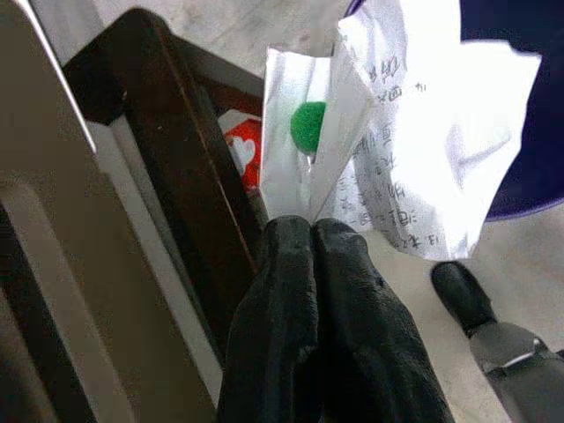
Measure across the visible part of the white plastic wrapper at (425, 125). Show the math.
Actual span: about 8.0 cm
Edge pixels: (266, 88), (519, 147)
Apparent span = sqrt((519 - 266)^2 + (147 - 88)^2) = 260 px
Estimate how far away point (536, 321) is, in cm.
55.7
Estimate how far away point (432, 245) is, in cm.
9.9
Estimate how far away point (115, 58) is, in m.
0.29
